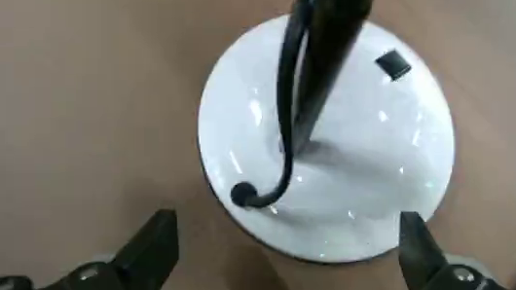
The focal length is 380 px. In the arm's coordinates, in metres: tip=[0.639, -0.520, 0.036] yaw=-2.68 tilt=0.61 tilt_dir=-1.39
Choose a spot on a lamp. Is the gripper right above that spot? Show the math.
Lamp: at (291, 246)
Where the gripper would land: (284, 225)
Offset right in the picture ≈ 0.004 m
Offset up in the picture ≈ -0.010 m
Picture right, in the arm's axes = (cos(yaw), sin(yaw)) = (cos(-2.68), sin(-2.68)) = (-0.895, -0.445)
Picture up, in the arm's axes = (-sin(yaw), cos(yaw)) = (0.445, -0.895)
Move = offset right × picture right + offset up × picture up = 0.004 × (-0.895, -0.445) + (-0.010) × (0.445, -0.895) = (-0.008, 0.007) m
New position = tip + move = (0.639, -0.520) + (-0.008, 0.007) = (0.631, -0.513) m
Length of the move = √((-0.008)² + 0.007²) = 0.011 m
Lined up (within 0.02 m)? 0.011 < 0.02, so yes
